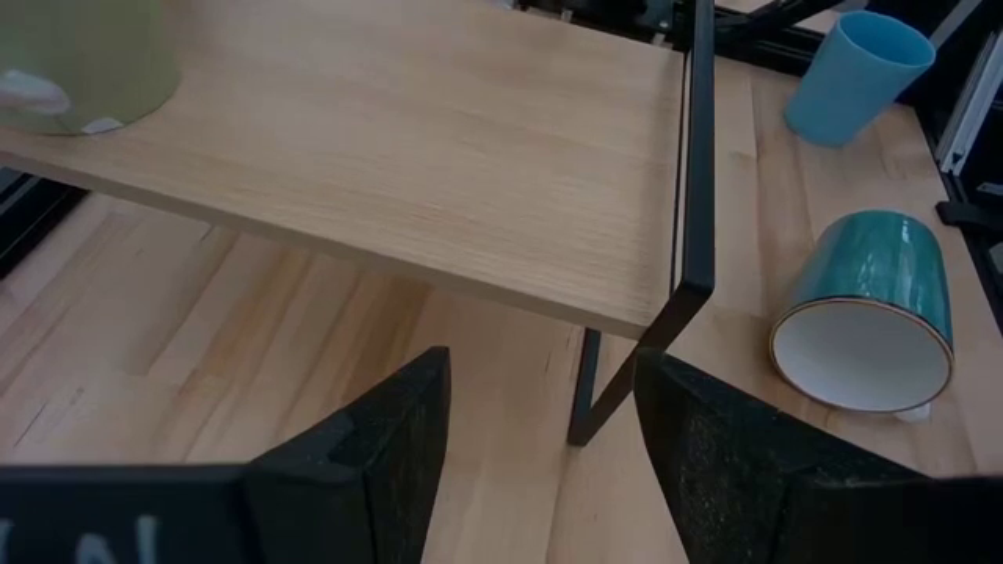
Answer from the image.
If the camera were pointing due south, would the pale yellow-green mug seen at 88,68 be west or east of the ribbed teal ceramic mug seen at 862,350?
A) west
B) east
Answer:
B
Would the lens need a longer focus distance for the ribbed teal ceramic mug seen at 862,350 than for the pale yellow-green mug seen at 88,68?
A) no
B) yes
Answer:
B
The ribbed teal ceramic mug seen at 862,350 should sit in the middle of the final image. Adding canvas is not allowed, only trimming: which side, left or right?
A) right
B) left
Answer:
B
